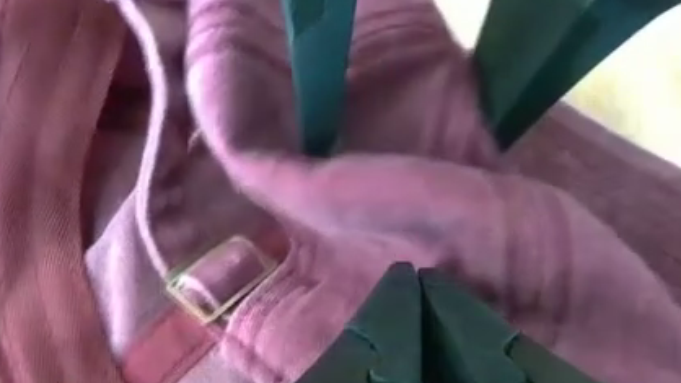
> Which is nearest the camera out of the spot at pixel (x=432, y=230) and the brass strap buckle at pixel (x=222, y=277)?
Pretty sure it's the spot at pixel (x=432, y=230).
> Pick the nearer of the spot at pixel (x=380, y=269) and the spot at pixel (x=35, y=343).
Pretty sure it's the spot at pixel (x=380, y=269).
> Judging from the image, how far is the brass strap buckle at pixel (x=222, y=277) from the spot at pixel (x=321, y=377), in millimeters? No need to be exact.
About 69 mm, straight-line.
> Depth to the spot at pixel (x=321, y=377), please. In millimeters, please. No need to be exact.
Around 63 mm.
